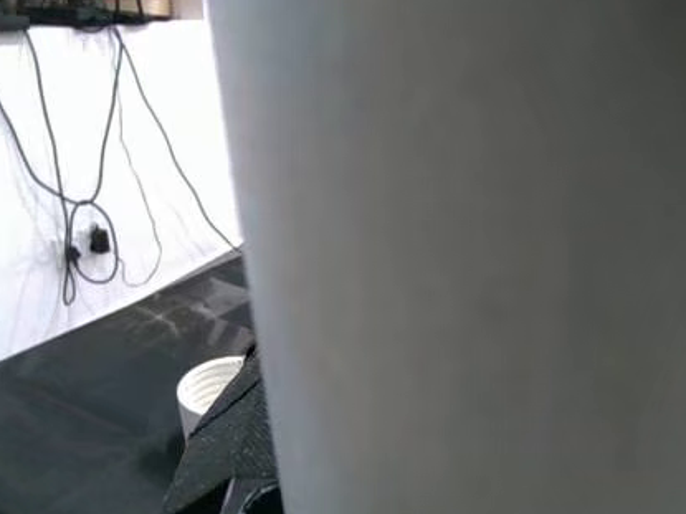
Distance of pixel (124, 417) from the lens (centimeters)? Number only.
42
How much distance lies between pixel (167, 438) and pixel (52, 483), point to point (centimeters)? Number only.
6
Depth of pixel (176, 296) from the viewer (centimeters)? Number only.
57
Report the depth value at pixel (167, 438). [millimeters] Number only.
404
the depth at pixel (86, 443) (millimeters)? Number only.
402
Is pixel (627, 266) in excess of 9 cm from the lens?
nope
